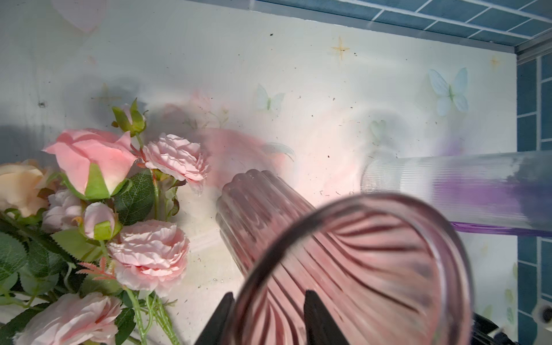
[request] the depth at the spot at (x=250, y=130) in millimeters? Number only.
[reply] 264
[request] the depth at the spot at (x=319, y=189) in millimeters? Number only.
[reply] 298
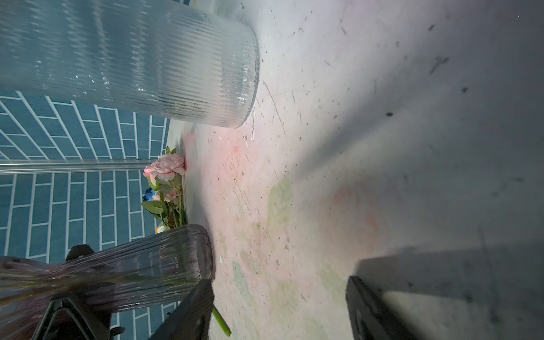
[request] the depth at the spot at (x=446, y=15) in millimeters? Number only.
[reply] 65
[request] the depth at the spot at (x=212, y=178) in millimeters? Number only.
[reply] 277
